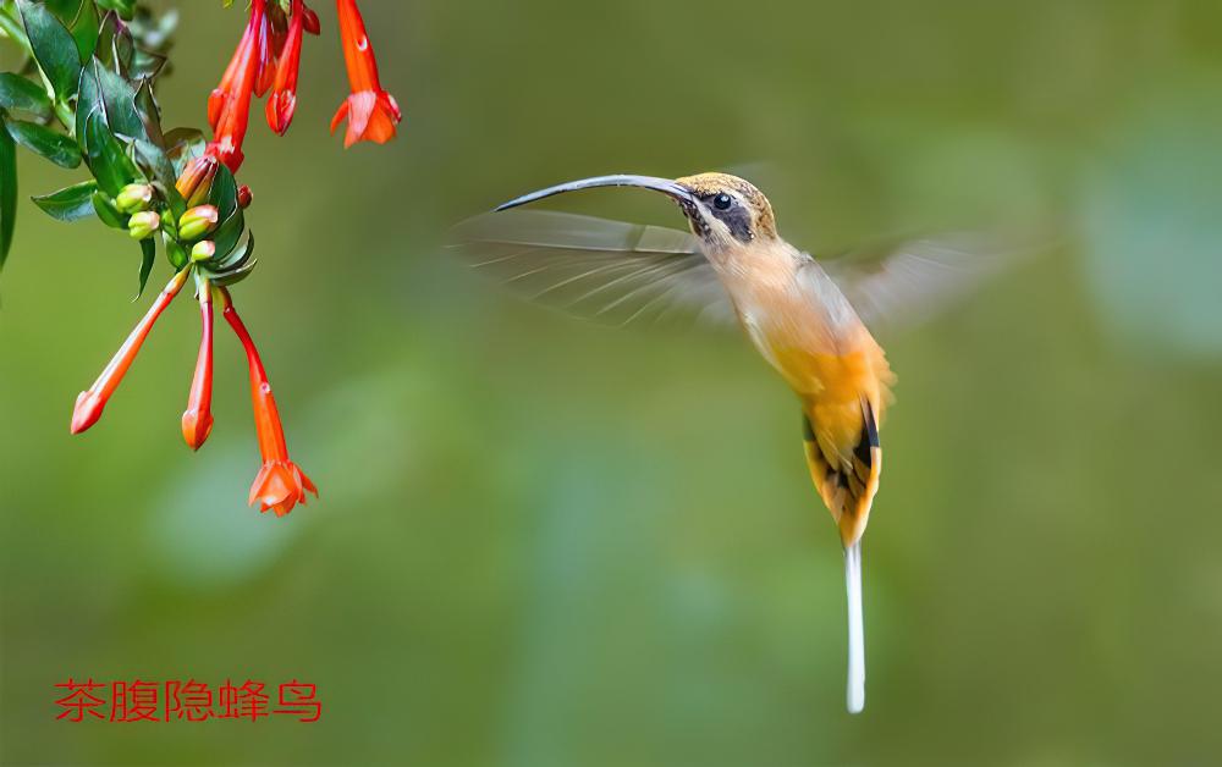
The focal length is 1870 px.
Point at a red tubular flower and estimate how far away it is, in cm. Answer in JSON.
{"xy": [271, 432], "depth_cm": 40.0}
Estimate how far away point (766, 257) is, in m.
0.432
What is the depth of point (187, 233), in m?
0.349
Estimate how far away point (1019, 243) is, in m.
0.416
